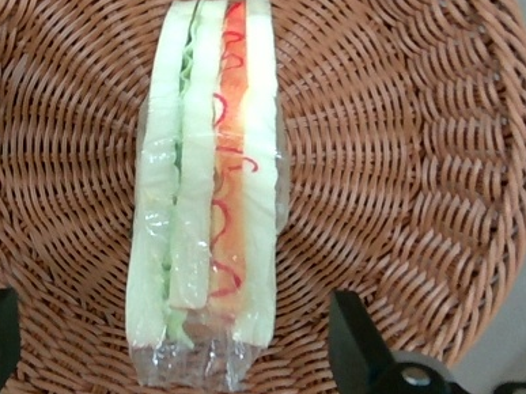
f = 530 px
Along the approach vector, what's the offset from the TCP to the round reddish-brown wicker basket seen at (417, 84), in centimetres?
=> About 10.6 cm
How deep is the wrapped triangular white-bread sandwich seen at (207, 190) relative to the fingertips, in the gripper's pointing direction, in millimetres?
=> About 18 mm
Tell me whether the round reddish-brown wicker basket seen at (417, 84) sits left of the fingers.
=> No
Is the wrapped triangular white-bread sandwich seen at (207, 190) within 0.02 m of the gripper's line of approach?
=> No
